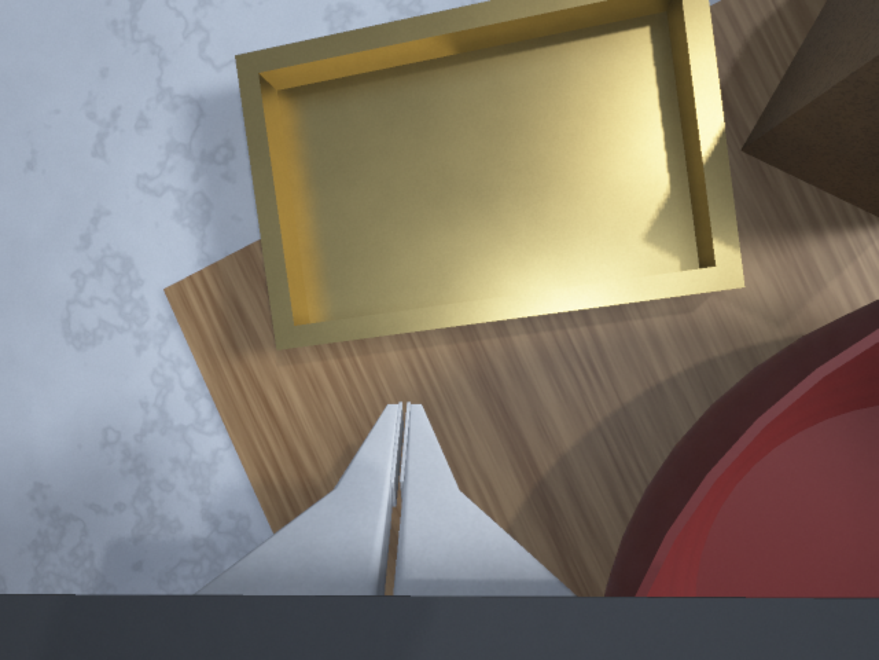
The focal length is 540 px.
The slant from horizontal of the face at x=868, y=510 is 0°.
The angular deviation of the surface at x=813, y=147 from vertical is 0°.
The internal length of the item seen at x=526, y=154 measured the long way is 13 centimetres.
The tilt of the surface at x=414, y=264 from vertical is 90°.
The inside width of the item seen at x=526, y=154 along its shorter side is 8 centimetres.
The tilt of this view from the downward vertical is 8°.
